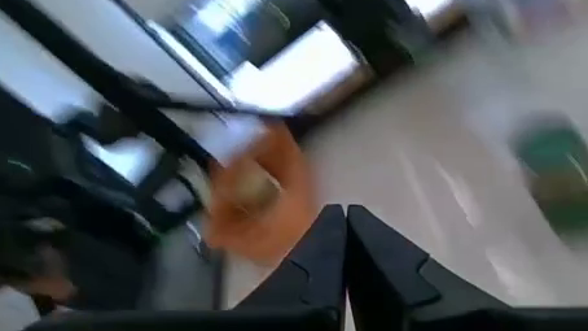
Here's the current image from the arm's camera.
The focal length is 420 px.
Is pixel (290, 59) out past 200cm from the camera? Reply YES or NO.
NO

